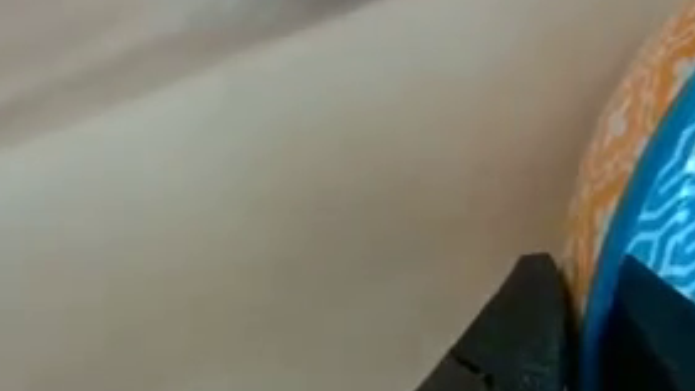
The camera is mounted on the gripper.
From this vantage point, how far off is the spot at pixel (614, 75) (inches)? 5.9 in
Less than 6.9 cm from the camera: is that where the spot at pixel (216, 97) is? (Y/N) N
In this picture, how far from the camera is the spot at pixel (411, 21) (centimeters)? 14.5 cm
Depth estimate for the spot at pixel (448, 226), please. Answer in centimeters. 15.1 cm
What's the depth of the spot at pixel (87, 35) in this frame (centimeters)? 14.1 cm
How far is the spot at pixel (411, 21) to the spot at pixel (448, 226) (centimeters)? 3.9 cm
